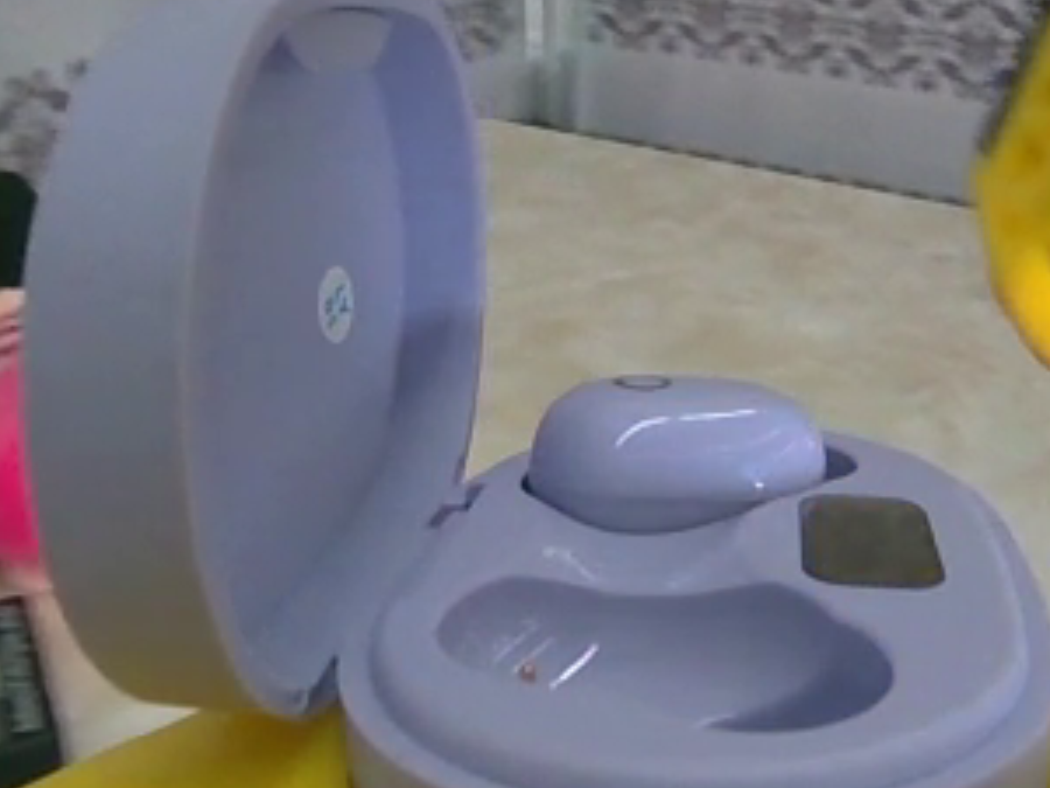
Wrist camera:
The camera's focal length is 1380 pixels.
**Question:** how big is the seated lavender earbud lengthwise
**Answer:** 2.0 cm

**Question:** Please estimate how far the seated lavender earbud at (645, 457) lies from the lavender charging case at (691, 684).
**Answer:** 1.8 cm

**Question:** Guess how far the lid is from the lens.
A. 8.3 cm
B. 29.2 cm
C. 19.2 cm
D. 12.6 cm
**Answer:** A

